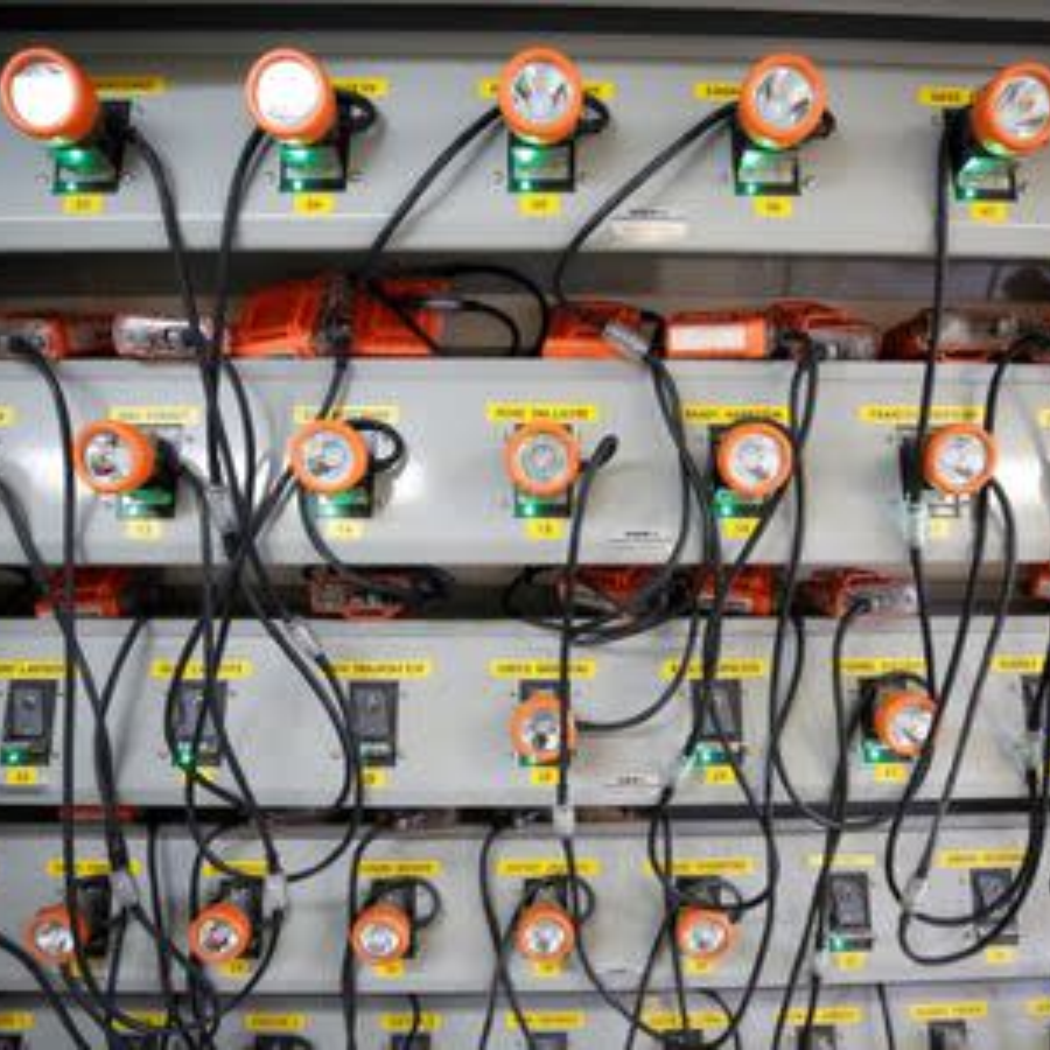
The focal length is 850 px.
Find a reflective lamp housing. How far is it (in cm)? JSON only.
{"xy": [68, 120], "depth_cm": 48.6}
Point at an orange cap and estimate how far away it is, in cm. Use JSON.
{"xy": [64, 120], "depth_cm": 48.6}
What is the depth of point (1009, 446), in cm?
57.8
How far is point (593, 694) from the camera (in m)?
0.617
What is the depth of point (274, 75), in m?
0.484
